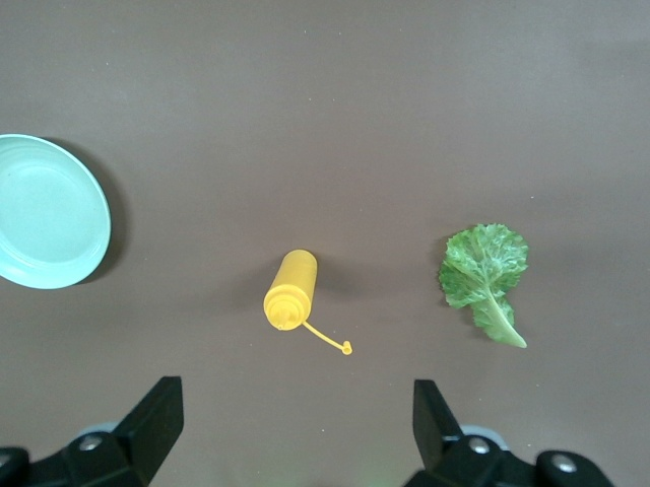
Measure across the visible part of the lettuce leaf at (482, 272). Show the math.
Actual size ≈ 13.9 cm
Edges: (482, 328), (483, 225)
Apparent size = sqrt((483 - 482)^2 + (328 - 225)^2) = 103 px
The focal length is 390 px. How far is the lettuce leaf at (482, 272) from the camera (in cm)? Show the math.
Depth = focal length * actual size / apparent size = 390 * 13.9 / 103 = 52.6 cm
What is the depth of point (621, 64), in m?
0.452
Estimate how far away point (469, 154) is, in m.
0.484
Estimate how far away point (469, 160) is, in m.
0.486
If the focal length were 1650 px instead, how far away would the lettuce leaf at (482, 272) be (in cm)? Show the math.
Depth = focal length * actual size / apparent size = 1650 * 13.9 / 103 = 222.7 cm
